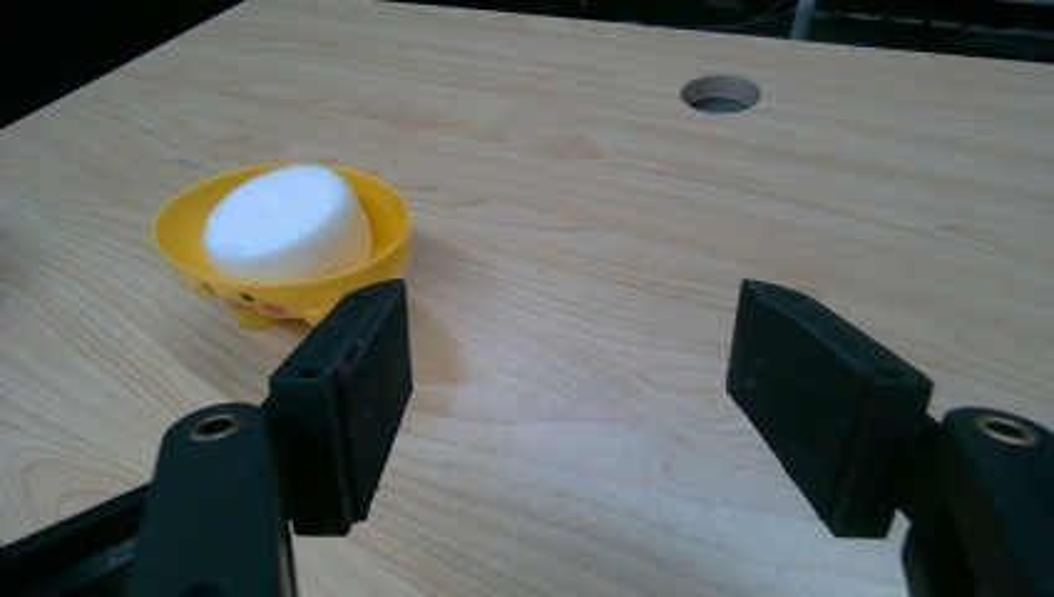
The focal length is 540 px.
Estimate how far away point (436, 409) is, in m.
0.222
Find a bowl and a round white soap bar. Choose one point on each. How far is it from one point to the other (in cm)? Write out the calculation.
Bowl: at (264, 304), depth ≈ 21.2 cm
Round white soap bar: at (287, 230), depth ≈ 21.1 cm
Difference across the image ≈ 3.1 cm
Depth difference = 21.2 - 21.1 = 0.1 cm
Straight-line distance = sqrt(difference across the image^2 + depth difference^2) = sqrt(3.1^2 + 0.1^2) = 3.1 cm
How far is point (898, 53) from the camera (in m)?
0.359
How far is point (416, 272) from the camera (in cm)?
27.7
